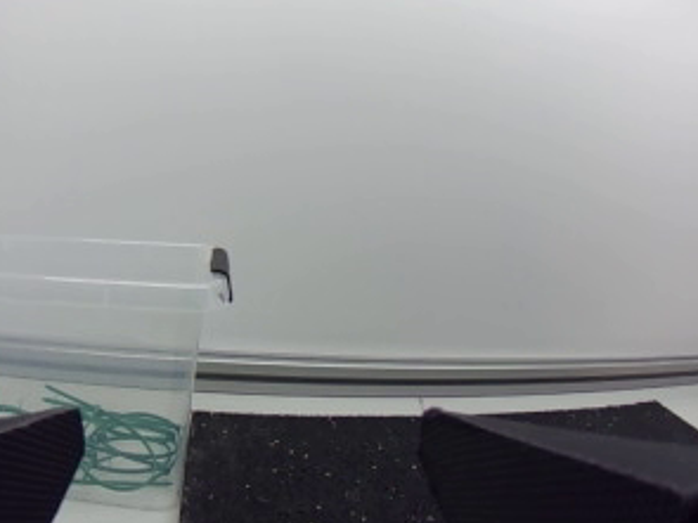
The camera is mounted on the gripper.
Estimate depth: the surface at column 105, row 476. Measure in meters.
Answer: 0.331 meters
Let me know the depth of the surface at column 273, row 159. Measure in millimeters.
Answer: 606 millimeters
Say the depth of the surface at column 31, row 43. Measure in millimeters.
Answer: 516 millimeters
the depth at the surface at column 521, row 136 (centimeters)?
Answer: 67.4 centimeters
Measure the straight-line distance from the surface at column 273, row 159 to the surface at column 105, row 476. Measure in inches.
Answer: 15.6 inches
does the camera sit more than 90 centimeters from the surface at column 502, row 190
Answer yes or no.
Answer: no
